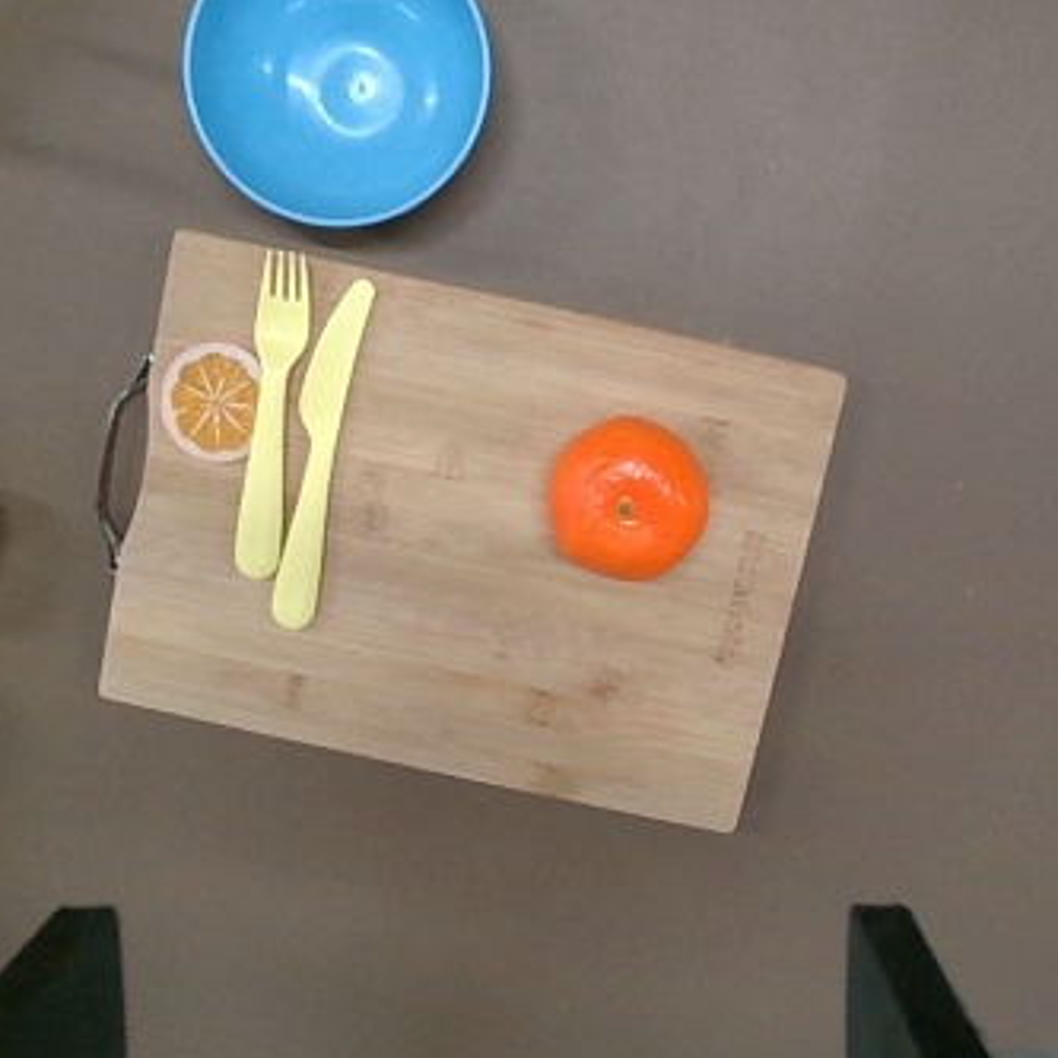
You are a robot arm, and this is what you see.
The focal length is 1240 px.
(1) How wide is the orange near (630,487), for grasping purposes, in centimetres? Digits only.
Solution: 6.9
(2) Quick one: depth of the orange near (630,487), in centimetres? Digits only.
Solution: 54.3
